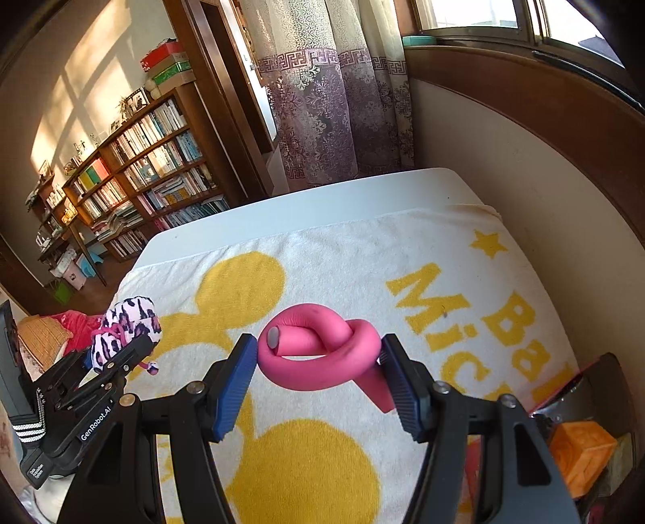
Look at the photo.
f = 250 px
In the actual world, pixel (329, 228) is how far from pixel (290, 151)? Report lengths in millimeters. Format: JSON
Answer: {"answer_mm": 496}
In the actual world, pixel (404, 215) is how far from pixel (238, 156)? Report lengths in millimeters. Format: JSON
Answer: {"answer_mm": 1545}
In the actual world, pixel (119, 335) is how far from pixel (259, 185)? Report lengths in millimeters. Format: JSON
Answer: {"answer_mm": 1772}
Given pixel (290, 151) and pixel (238, 156), return the one farther from the camera. Format: JSON
Answer: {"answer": "pixel (238, 156)"}
In this picture, how far from the camera is pixel (329, 228)? Report lengths in millimeters. Format: JSON
Answer: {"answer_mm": 389}
Am I right that pixel (240, 369) is closer to the camera than pixel (119, 335), or not? Format: JSON
Answer: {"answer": true}
Quick one: depth of pixel (404, 215)? Report lengths in millimeters. Format: JSON
Answer: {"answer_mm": 364}
